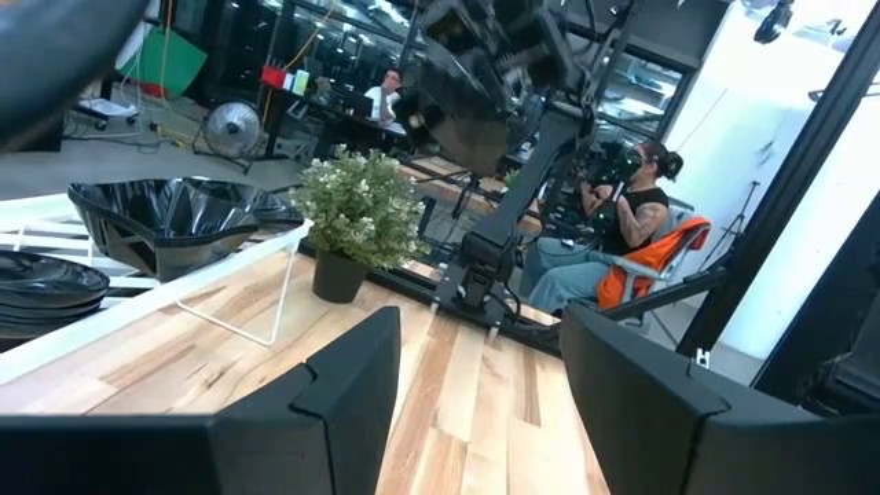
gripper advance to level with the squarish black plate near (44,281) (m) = 0.10
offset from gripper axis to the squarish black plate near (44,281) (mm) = 206 left, then 32 down
